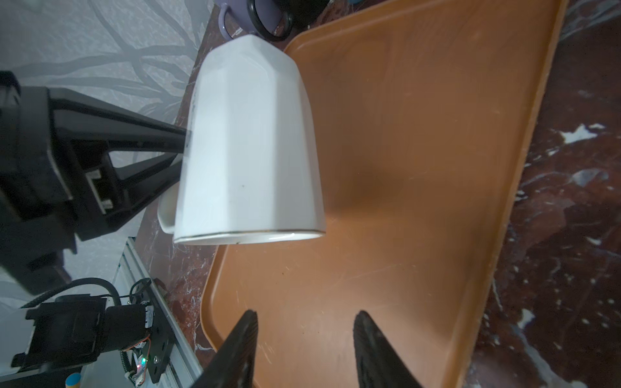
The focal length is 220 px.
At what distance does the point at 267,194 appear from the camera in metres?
0.099

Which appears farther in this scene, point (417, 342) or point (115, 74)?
point (115, 74)

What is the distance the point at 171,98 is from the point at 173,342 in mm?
587

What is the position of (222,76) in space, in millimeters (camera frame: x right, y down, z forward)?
(-43, -60, 117)

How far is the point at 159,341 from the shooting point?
13.68 inches

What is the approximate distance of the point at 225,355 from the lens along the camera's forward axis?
0.068 meters

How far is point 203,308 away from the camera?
0.293 meters

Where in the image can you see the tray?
[437, 168]

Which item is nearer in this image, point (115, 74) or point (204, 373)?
point (204, 373)

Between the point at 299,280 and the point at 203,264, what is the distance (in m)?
0.195

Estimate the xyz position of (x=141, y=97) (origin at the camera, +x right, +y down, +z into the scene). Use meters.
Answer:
(-0.430, -0.247, 0.583)

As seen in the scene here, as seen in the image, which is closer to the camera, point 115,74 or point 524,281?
point 524,281

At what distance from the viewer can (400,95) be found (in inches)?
7.52

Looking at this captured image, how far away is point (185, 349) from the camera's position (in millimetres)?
316

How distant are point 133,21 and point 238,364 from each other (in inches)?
30.38

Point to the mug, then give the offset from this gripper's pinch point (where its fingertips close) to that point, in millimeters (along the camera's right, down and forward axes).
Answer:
(248, 144), offset (-25, -73, 10)

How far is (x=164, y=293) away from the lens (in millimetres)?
403

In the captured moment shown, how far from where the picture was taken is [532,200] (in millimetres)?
127

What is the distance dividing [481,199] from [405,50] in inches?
5.48
